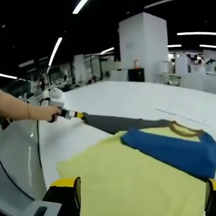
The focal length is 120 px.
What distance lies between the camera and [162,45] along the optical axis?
2.873 metres

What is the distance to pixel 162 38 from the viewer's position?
2.829m

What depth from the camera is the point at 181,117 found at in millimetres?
441

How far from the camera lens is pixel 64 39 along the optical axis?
419.3 centimetres

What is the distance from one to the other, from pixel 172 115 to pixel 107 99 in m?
0.528

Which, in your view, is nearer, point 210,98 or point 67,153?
point 67,153

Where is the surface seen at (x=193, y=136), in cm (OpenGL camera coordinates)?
(27.0, -8.6, -30.7)

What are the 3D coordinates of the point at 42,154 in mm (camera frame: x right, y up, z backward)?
(-265, -161, -392)

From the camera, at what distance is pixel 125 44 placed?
314.2cm

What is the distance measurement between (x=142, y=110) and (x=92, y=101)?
1.477 feet

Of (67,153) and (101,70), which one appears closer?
(67,153)

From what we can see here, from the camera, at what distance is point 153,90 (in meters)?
0.979

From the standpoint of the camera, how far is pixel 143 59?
2.764 m

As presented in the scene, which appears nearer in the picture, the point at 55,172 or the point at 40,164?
the point at 55,172

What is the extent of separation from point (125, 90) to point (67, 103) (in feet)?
1.804

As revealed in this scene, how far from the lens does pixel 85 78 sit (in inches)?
235.41

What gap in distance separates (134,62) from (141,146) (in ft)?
9.703
